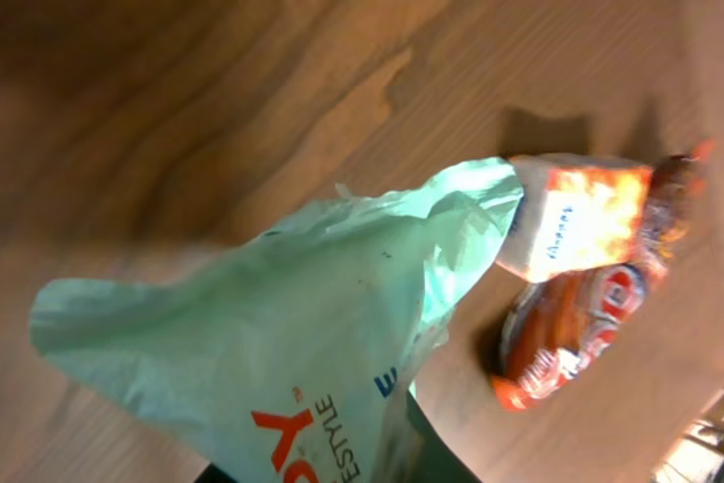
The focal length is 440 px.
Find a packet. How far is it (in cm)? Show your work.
Location: (570, 313)
Opposite edges: (494, 385), (688, 205)
Size in the image = √((688 − 494)² + (385 − 205)²) = 265 px
Actual size ≈ 15.3 cm
Depth = focal length × actual size / size in the image = 440 × 15.3 / 265 = 25.4 cm
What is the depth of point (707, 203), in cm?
30.9
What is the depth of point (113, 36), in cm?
13.3
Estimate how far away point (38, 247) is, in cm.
14.0
